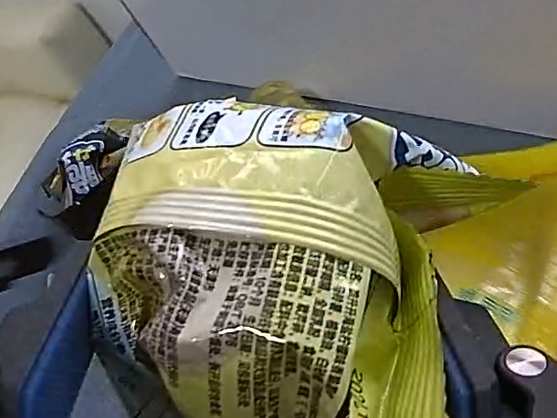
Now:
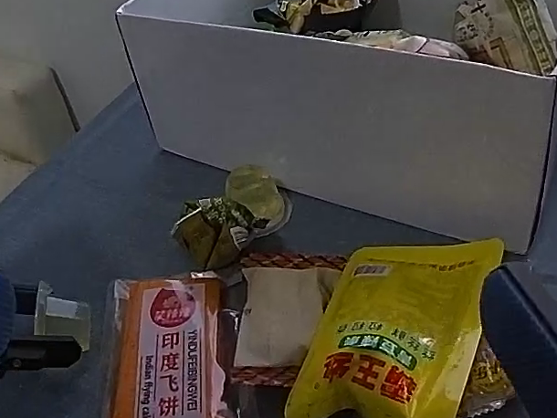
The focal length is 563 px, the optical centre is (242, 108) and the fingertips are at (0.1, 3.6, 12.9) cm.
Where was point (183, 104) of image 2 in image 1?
[188, 24]
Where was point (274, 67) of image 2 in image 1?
out of view
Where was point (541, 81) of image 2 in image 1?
out of view
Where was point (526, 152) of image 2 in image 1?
out of view
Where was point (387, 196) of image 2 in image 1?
[443, 94]
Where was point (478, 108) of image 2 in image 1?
out of view
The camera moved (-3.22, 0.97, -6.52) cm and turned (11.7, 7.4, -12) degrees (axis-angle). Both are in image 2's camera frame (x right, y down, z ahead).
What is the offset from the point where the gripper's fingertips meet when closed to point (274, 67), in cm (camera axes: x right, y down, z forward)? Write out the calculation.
Same point in image 1: out of view, so can't triangulate
Depth ≈ 31.7 cm
Right of the camera = (x - centre x) * depth / focal length = (274 - 242) * 31.7 / 563 = 1.8 cm
Down from the camera = (y - centre y) * depth / focal length = (67 - 108) * 31.7 / 563 = -2.3 cm
From the fingertips = (right, down, depth) - fingertips = (1.8, -2.3, 31.7) - (0.1, 3.6, 12.9) = (1.7, -5.9, 18.8) cm
Between the fingers? no
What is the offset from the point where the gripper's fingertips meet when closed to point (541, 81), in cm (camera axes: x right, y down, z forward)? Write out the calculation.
Same point in image 1: out of view, so can't triangulate
Depth ≈ 22.3 cm
Right of the camera ≈ 13.2 cm
Down from the camera ≈ -1.2 cm
From the fingertips = (right, down, depth) - fingertips = (13.2, -1.2, 22.3) - (0.1, 3.6, 12.9) = (13.1, -4.8, 9.4) cm
Between the fingers? no
